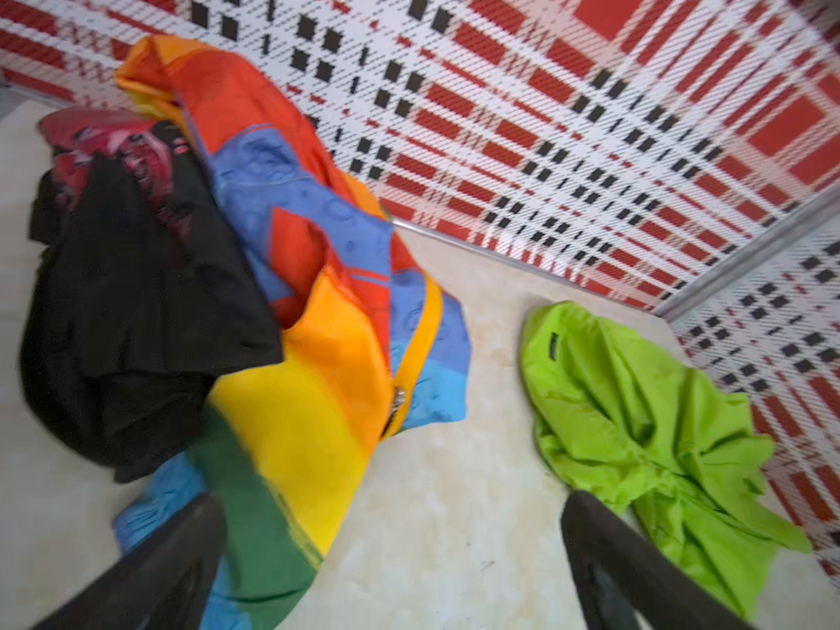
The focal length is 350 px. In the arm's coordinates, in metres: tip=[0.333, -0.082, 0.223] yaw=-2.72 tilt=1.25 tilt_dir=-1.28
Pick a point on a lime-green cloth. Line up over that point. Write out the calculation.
Lime-green cloth: pixel (646, 438)
Where the gripper would land: (273, 605)
Error right in the picture ≈ 0.381 m
Error up in the picture ≈ 0.150 m
Picture right, in the arm's axes = (cos(yaw), sin(yaw)) = (cos(-2.72), sin(-2.72)) = (-0.912, -0.409)
Picture up, in the arm's axes = (-sin(yaw), cos(yaw)) = (0.409, -0.912)
Move = error right * picture right + error up * picture up = 0.381 * (-0.912, -0.409) + 0.150 * (0.409, -0.912) = (-0.286, -0.293) m
New position = tip + move = (0.333, -0.082) + (-0.286, -0.293) = (0.047, -0.375) m
Distance to move = sqrt((-0.286)^2 + (-0.293)^2) = 0.409 m
Lined up already (within 0.02 m)? 0.409 >= 0.02, so no
